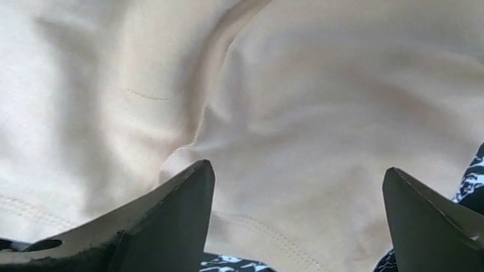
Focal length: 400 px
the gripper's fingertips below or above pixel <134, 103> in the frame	below
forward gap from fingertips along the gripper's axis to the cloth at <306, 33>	4.0 cm
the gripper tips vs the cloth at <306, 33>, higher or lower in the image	lower
